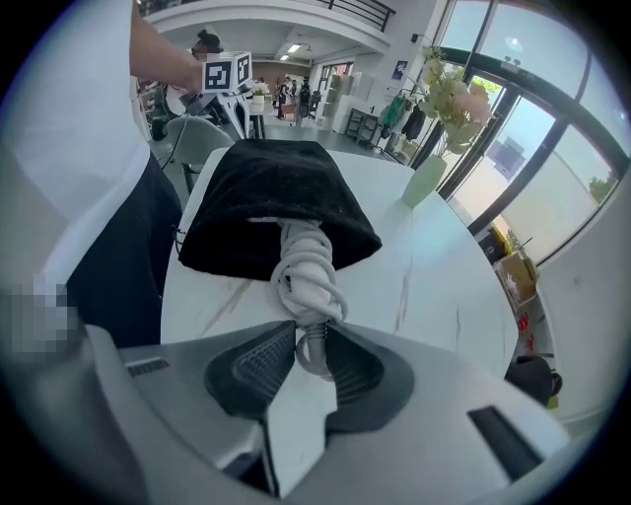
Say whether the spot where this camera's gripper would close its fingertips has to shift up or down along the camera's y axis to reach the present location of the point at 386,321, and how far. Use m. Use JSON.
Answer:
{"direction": "down", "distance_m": 0.034}

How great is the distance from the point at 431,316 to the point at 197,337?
0.284 m

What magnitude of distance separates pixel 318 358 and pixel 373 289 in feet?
0.375

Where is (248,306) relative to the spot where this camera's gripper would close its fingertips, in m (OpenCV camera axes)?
(-0.057, 0.006, 0.031)

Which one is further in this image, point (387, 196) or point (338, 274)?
point (387, 196)

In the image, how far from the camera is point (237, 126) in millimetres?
253

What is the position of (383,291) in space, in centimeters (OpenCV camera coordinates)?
(9.0, 5.6, 17.7)

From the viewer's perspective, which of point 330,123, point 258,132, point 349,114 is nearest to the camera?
point 258,132

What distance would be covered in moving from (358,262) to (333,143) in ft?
11.219

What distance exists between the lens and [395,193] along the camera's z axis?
33.6cm

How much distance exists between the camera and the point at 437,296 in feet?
0.617

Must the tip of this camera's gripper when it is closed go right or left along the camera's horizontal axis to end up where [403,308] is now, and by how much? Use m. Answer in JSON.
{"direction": "right", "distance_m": 0.125}

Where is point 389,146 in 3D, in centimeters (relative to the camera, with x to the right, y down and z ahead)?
(178.4, -233.7, 284.0)

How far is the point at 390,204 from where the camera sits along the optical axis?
0.978 ft

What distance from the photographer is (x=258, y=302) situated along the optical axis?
14.2 cm

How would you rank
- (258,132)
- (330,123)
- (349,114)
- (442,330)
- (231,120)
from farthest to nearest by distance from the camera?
(330,123), (349,114), (258,132), (231,120), (442,330)

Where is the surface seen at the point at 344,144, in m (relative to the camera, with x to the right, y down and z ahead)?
(0.698, -2.257, 2.858)

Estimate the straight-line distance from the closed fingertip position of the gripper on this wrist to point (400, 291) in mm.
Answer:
147

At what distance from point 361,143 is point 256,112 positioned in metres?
3.292

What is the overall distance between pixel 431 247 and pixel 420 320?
0.524ft

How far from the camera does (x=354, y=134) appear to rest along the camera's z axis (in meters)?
3.175

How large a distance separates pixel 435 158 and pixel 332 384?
39.9 cm

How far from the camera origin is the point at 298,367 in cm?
12.2

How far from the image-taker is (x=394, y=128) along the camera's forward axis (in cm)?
221.7

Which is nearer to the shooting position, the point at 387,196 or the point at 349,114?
the point at 387,196

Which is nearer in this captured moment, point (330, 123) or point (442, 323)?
point (442, 323)

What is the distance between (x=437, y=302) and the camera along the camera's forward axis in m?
0.182
